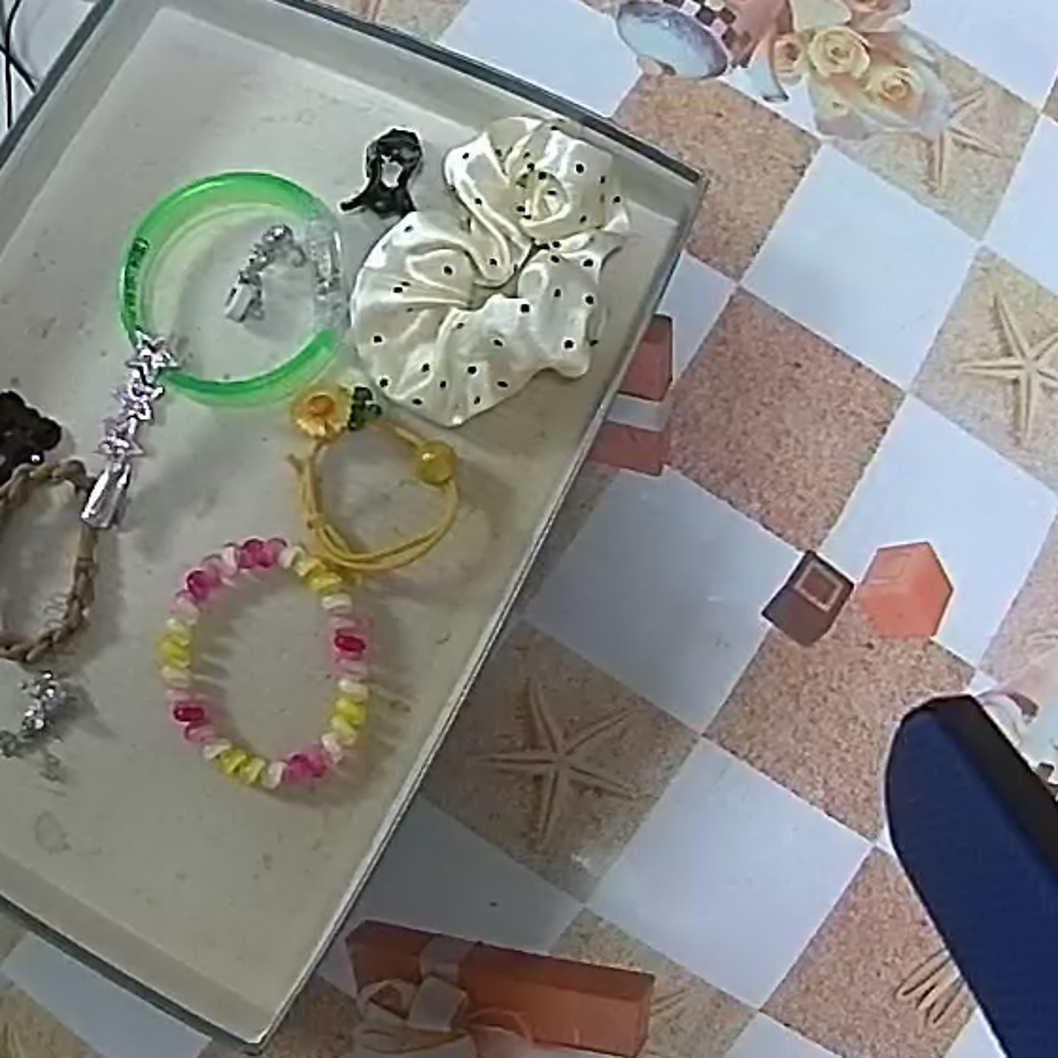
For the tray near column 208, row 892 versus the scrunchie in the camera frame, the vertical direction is down.
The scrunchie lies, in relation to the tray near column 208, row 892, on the right side of it in the image.
